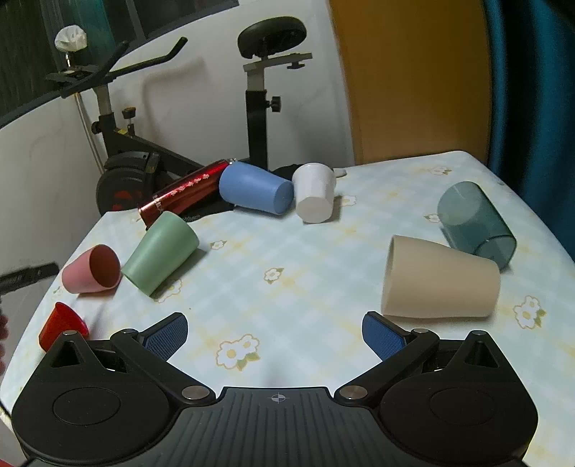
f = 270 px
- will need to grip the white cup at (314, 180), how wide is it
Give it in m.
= 0.052
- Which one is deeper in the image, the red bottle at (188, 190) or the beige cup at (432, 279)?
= red bottle
